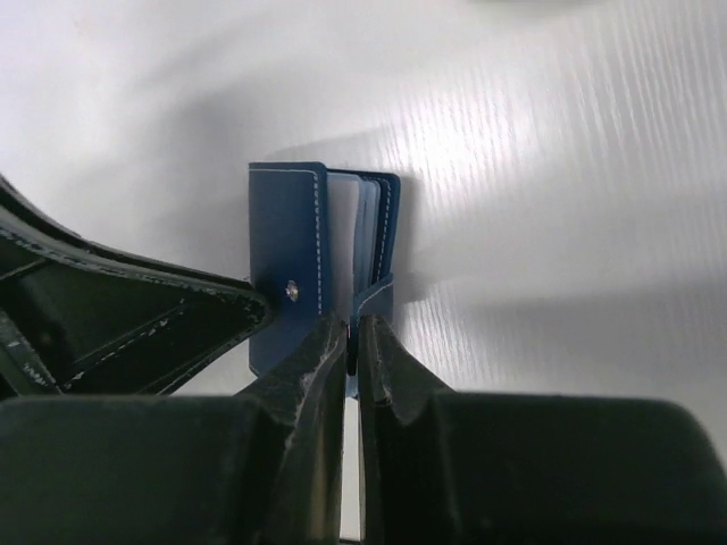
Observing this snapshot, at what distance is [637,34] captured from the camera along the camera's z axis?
0.518ft

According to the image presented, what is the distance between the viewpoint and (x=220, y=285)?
0.599 ft

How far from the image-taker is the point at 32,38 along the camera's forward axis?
0.272 m

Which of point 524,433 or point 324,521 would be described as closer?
point 524,433

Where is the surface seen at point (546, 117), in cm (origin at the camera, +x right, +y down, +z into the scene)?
(7.2, -6.3, 17.3)

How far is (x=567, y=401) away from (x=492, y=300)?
0.161 meters

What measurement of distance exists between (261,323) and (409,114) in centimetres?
10.9

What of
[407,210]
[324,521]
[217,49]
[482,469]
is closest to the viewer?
[482,469]

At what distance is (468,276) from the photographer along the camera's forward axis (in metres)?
0.193

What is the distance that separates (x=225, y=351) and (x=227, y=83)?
0.442ft

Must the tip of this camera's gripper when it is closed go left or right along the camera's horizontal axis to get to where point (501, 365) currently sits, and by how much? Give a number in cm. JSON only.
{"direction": "right", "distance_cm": 6.2}

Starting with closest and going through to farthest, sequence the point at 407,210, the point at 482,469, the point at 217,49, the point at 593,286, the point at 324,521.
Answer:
the point at 482,469
the point at 324,521
the point at 593,286
the point at 407,210
the point at 217,49

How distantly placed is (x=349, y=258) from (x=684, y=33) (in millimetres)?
141

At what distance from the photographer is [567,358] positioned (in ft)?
0.599

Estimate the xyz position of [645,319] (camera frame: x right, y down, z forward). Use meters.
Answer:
(0.108, 0.015, 0.170)

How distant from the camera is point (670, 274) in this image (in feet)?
0.541

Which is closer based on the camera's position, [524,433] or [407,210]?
[524,433]

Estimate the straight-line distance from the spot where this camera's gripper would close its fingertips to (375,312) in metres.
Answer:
0.026

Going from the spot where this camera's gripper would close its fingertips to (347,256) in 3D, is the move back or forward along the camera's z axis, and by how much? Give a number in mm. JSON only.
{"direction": "forward", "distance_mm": 20}

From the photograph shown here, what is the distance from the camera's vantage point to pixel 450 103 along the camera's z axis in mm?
185

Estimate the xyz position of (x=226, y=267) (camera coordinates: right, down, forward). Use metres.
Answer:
(-0.072, -0.006, 0.239)

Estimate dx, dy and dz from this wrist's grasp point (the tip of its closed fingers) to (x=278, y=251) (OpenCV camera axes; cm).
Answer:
(-3.2, -3.0, 3.6)

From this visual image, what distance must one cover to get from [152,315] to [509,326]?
14.2cm

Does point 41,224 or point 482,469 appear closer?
point 482,469

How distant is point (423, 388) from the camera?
3.35 inches

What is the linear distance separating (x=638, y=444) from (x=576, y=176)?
0.161m

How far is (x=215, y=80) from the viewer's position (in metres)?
0.226
